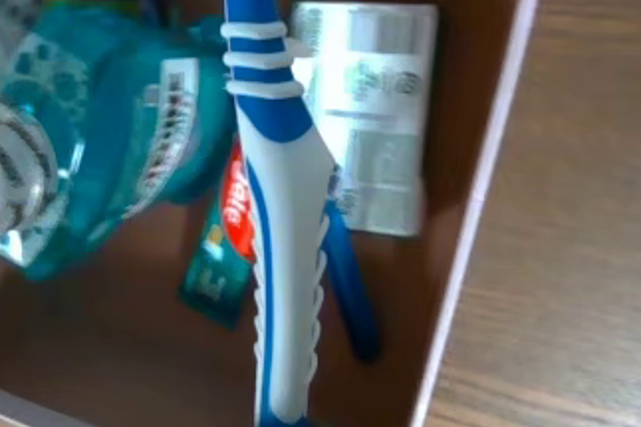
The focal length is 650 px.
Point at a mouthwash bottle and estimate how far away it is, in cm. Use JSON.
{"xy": [18, 169], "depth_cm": 14.0}
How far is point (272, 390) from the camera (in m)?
0.086
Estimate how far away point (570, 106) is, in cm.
24.5
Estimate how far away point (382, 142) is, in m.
0.238
